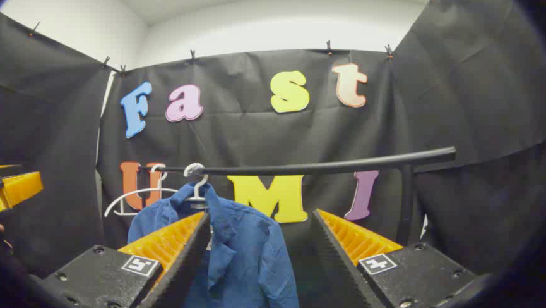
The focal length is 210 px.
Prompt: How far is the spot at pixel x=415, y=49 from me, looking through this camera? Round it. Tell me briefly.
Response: About 79 cm from the camera.

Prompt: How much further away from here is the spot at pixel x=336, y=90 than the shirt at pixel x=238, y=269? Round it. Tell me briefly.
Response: Something like 58 cm.

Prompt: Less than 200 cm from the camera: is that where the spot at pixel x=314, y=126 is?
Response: yep

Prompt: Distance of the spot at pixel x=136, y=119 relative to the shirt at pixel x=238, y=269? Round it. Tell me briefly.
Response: That's roughly 100 cm.

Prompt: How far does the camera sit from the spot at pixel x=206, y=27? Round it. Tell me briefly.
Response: Close to 152 cm.

